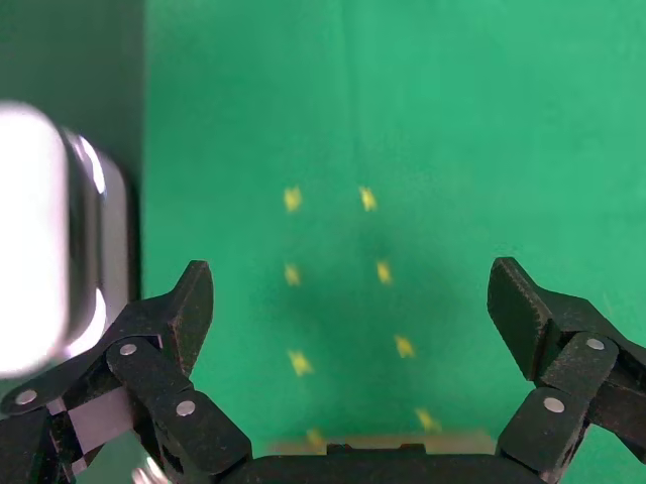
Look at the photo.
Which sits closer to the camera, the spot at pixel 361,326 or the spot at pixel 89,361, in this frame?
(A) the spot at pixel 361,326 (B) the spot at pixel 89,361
B
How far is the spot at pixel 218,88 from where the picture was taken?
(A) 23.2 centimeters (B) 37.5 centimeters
B
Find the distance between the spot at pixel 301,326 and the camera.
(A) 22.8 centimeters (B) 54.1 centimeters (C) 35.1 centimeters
C
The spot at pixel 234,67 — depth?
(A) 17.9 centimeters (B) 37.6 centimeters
B
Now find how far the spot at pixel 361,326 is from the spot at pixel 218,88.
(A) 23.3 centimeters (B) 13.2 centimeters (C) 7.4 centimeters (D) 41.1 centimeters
A
